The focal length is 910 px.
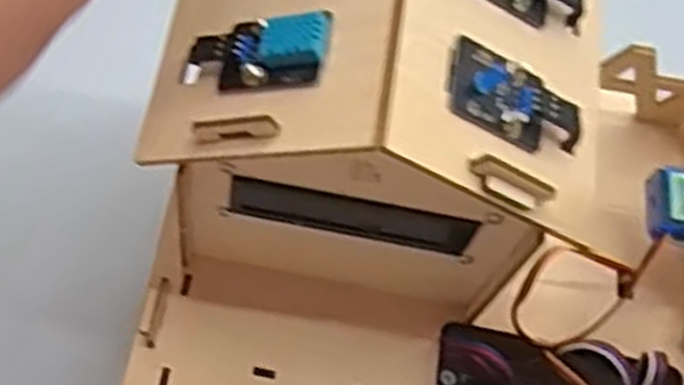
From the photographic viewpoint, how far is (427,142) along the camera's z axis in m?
0.23

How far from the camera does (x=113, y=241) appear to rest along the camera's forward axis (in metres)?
0.37

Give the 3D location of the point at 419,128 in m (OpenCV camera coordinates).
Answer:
(0.018, -0.016, 0.234)

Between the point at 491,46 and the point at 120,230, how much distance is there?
0.590ft

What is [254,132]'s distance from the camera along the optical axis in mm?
238

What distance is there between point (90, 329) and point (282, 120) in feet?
0.54

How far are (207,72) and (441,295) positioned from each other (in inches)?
4.76

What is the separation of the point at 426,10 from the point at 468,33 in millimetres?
14

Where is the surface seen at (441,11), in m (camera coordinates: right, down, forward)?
(0.025, -0.048, 0.249)

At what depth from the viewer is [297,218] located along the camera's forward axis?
28.1 cm

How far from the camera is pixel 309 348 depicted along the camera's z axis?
1.038 ft

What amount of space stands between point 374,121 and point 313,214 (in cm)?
5.7

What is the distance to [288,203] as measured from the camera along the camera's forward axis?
27.4cm

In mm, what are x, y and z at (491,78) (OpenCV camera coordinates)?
(38, -30, 251)

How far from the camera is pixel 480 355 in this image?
31.6cm

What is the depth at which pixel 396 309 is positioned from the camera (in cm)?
33.0

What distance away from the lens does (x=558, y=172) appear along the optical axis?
0.859 ft
